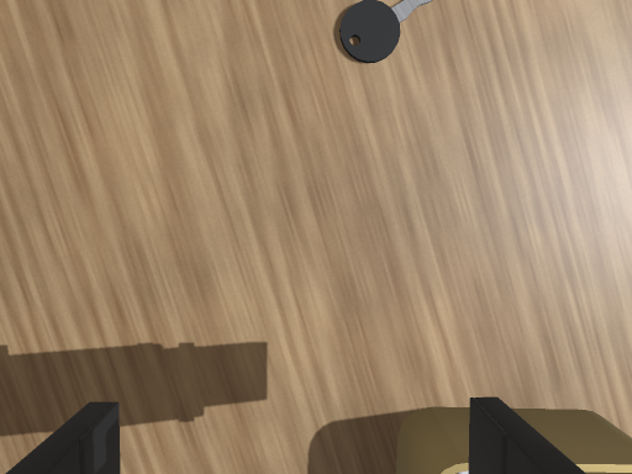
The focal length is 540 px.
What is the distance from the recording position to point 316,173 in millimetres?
208

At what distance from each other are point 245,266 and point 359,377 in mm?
64

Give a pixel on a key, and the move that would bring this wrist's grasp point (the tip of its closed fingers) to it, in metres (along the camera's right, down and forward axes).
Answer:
[374,27], offset (0.027, -0.131, 0.065)

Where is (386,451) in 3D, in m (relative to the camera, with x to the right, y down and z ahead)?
(0.029, 0.087, 0.219)

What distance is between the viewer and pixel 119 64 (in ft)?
0.662

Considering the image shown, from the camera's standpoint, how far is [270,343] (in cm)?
21.3

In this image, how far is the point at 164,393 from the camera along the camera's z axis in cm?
21.3

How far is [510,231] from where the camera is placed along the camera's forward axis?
21.4 centimetres

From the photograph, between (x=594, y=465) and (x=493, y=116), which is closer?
(x=594, y=465)

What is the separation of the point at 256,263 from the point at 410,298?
63 mm

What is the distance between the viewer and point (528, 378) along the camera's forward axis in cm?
21.9

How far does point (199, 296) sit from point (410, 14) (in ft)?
0.447

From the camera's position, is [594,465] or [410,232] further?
[410,232]

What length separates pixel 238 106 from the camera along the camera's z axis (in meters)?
0.205

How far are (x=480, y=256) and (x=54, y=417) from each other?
0.591 feet

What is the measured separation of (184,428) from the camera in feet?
0.703

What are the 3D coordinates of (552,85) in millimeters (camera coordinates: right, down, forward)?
(92, -59, 210)
